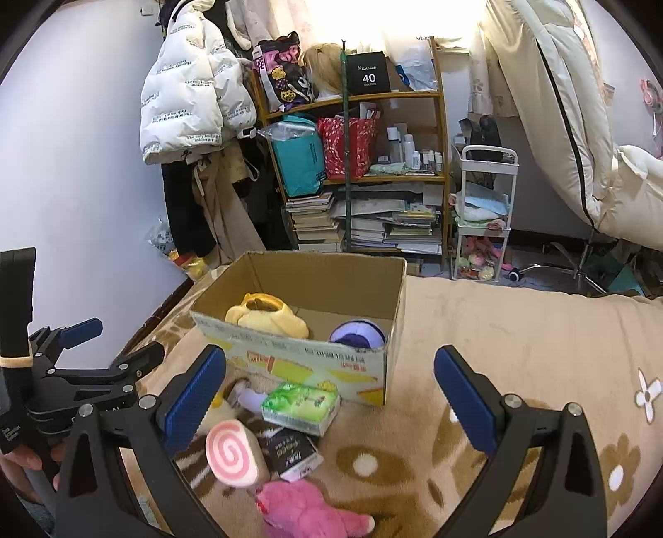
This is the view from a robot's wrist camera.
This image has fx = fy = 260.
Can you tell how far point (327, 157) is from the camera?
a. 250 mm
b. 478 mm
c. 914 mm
c.
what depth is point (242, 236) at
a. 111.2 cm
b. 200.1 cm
a.
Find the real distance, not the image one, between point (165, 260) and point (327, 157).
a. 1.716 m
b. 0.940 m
b.
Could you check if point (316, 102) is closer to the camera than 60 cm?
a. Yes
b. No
b.
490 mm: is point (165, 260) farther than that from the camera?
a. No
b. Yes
b.
